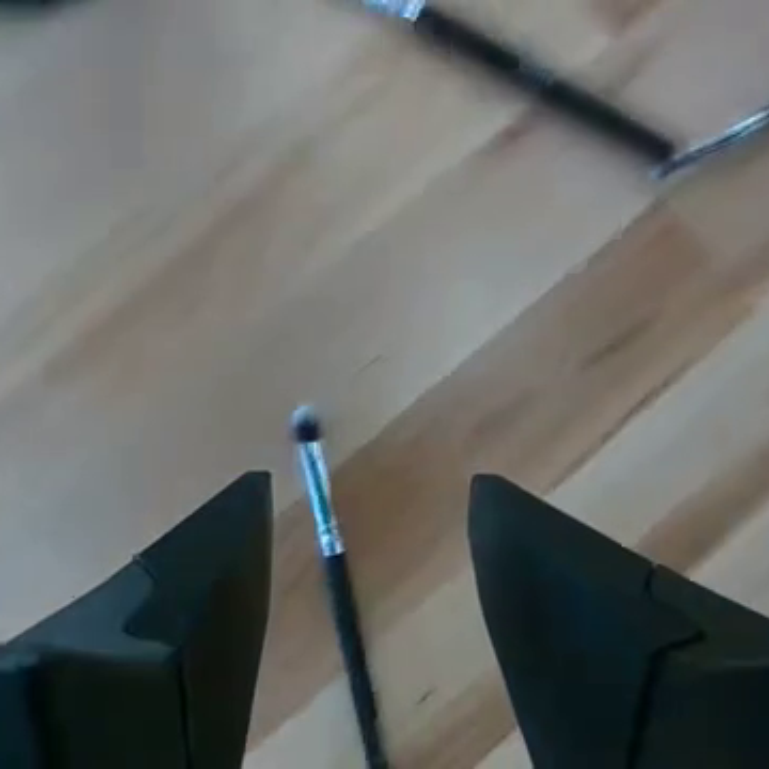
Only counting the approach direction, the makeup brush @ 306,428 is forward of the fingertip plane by 76 millimeters.
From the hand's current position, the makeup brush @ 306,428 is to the left.
